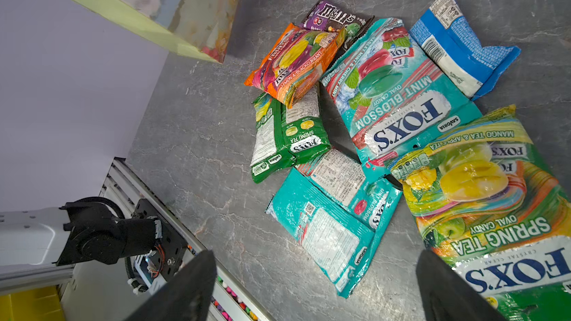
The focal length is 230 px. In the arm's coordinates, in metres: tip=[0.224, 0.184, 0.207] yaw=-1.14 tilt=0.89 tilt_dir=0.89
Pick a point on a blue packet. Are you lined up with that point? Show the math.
Blue packet: at (473, 65)
Where the gripper would land if lowered straight down: (399, 232)
Gap right in the picture ≈ 0.093 m
Gap up in the picture ≈ 0.153 m
Picture right, in the arm's axes = (cos(yaw), sin(yaw)) = (cos(-1.14), sin(-1.14)) = (0.418, -0.909)
Picture up, in the arm's axes = (-sin(yaw), cos(yaw)) = (0.909, 0.418)
Move = gap right × picture right + gap up × picture up = 0.093 × (0.418, -0.909) + 0.153 × (0.909, 0.418) = (0.178, -0.021) m
Goal = tip + move = (0.224, 0.184) + (0.178, -0.021) = (0.402, 0.163) m
Length of the move = √(0.178² + (-0.021)²) = 0.179 m
Lined up (within 0.02 m)? 0.179 ≥ 0.02, so no
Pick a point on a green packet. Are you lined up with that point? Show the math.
Green packet: at (292, 137)
Where the gripper would land if lowered straight down: (399, 232)
Gap right in the picture ≈ -0.114 m
Gap up in the picture ≈ 0.106 m
Picture right, in the arm's axes = (cos(yaw), sin(yaw)) = (cos(-1.14), sin(-1.14)) = (0.418, -0.909)
Picture up, in the arm's axes = (-sin(yaw), cos(yaw)) = (0.909, 0.418)
Move = gap right × picture right + gap up × picture up = -0.114 × (0.418, -0.909) + 0.106 × (0.909, 0.418) = (0.049, 0.148) m
Goal = tip + move = (0.224, 0.184) + (0.049, 0.148) = (0.273, 0.332) m
Length of the move = √(0.049² + 0.148²) = 0.156 m
Lined up (within 0.02 m)? 0.156 ≥ 0.02, so no
